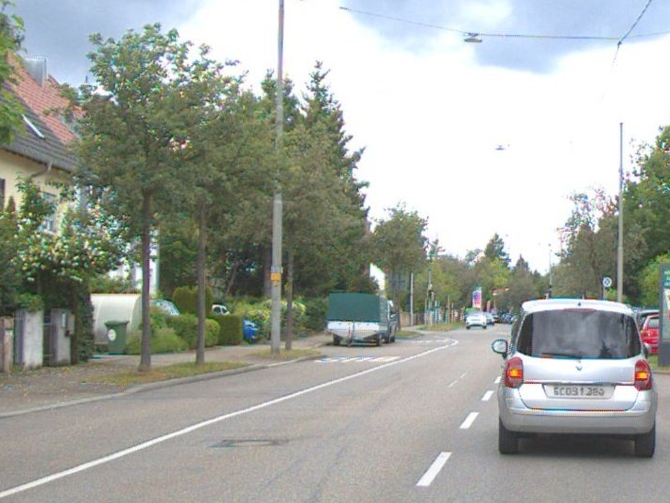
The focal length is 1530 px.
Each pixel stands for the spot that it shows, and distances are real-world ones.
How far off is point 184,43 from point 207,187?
2.79 metres

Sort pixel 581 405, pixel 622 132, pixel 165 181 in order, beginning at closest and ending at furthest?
pixel 581 405 → pixel 165 181 → pixel 622 132

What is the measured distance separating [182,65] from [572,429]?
59.0 ft

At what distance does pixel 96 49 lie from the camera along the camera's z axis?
101 ft

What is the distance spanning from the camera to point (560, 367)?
1487 centimetres

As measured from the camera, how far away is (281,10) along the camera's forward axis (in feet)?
155

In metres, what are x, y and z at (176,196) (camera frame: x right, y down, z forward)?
(-3.03, -1.01, 30.52)

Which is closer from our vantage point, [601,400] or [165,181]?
[601,400]

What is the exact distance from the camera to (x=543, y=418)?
1486 centimetres

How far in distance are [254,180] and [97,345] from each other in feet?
17.5

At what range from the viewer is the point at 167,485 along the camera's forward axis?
13712 mm

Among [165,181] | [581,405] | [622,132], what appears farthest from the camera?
[622,132]

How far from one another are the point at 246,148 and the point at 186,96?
5158 mm

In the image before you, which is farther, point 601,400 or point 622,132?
point 622,132

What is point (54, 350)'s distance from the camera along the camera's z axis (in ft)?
116

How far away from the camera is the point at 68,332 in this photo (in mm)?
35564

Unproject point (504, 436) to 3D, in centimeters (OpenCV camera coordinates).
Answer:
(201, 210, 1813)

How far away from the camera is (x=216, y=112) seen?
121ft

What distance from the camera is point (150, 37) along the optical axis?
1240 inches

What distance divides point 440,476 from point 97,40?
1869cm

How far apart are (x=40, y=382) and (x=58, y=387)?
5.16ft

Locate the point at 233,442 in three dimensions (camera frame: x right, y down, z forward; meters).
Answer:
(-1.12, 2.06, 17.64)
